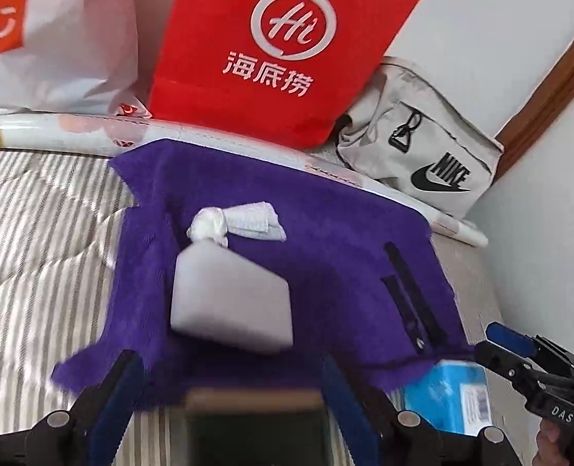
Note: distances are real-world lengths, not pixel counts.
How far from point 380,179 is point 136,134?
316 mm

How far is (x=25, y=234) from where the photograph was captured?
0.588 ft

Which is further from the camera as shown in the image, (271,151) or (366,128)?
(366,128)

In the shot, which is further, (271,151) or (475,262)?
(475,262)

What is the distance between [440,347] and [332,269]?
161mm

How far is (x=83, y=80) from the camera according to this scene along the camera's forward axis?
217mm

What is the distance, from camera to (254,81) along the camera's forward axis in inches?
12.43

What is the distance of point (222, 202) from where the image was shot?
28.0cm

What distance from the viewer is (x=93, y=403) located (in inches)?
2.64

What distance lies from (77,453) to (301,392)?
0.124m

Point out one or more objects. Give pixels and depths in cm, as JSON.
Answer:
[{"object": "knotted white cloth", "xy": [236, 225], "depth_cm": 26.1}, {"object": "purple towel", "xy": [321, 235], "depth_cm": 33.0}, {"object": "white sponge block", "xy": [231, 300], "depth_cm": 17.7}]

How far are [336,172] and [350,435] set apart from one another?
31.2cm

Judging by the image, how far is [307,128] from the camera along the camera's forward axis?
1.264ft

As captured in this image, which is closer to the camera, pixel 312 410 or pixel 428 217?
pixel 312 410

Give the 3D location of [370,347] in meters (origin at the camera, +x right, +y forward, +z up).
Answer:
(0.081, 0.276, -0.104)

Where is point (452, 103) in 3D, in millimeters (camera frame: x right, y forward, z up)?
(250, 398, 196)

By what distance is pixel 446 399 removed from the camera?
0.220 meters

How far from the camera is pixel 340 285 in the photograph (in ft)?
0.990
